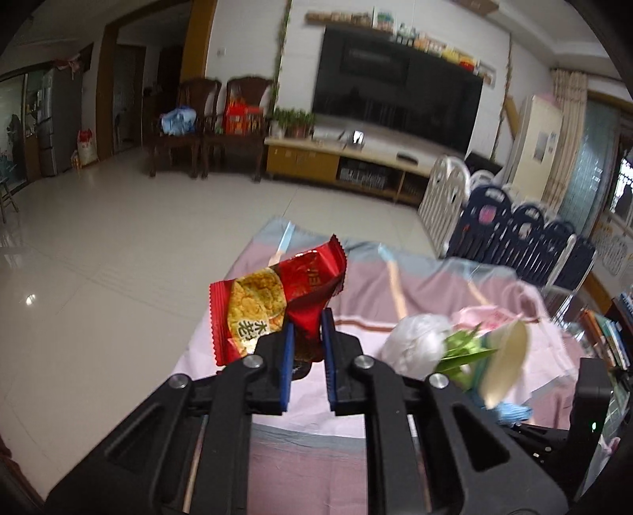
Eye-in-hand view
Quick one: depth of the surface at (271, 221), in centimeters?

47.1 centimeters

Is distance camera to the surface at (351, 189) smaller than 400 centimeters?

yes

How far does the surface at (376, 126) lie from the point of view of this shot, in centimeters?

209.2 centimeters

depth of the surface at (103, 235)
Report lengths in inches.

46.7 inches

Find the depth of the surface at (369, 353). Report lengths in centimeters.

26.4 centimeters

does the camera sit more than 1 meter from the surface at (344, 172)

yes

